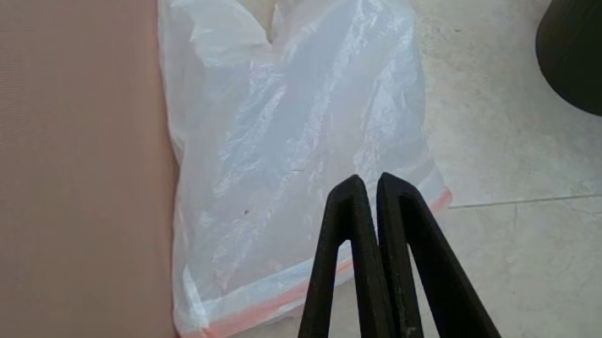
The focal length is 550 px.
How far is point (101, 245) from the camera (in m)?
0.420
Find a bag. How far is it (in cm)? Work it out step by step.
Pixel: (298, 107)
Edges: (174, 149), (422, 136)
Size in pixels = √((422 - 174)² + (149 - 136)²) = 248 px
True size ≈ 26.8 cm
Distance from the camera = focal length · true size / size in pixels = 550 · 26.8 / 248 = 59.4 cm
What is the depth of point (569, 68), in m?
0.702
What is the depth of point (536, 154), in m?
0.723
